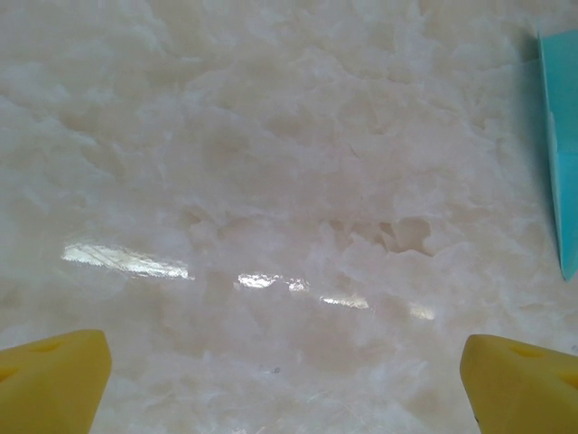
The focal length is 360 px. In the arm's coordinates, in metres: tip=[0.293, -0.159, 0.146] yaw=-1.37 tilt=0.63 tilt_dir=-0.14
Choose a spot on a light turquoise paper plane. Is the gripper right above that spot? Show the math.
Light turquoise paper plane: pixel (558, 49)
Going straight down, the gripper lands at: (233, 302)
Offset right in the picture ~ 0.256 m
Offset up in the picture ~ 0.201 m
Picture right, in the arm's axes = (cos(yaw), sin(yaw)) = (cos(-1.37), sin(-1.37)) = (0.199, -0.980)
Picture up, in the arm's axes = (-sin(yaw), cos(yaw)) = (0.980, 0.199)
Move = offset right * picture right + offset up * picture up = 0.256 * (0.199, -0.980) + 0.201 * (0.980, 0.199) = (0.248, -0.211) m
New position = tip + move = (0.293, -0.159) + (0.248, -0.211) = (0.541, -0.370) m
Distance to move = sqrt(0.248**2 + (-0.211)**2) = 0.326 m
Lined up (within 0.02 m)? 0.326 >= 0.02, so no
